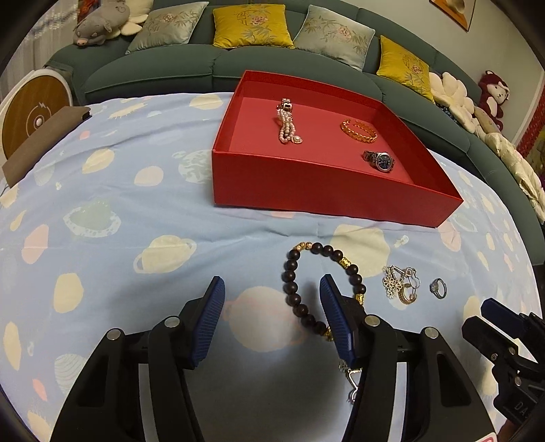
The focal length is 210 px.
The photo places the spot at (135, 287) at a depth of 10.9 cm.
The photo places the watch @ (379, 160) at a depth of 22.2 cm.
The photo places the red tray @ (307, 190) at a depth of 14.3 cm.
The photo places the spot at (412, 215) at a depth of 16.9 cm.
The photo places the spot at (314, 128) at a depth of 25.8 cm.
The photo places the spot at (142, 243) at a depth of 12.7 cm.
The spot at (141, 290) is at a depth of 10.9 cm.
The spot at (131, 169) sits 16.6 cm from the camera.
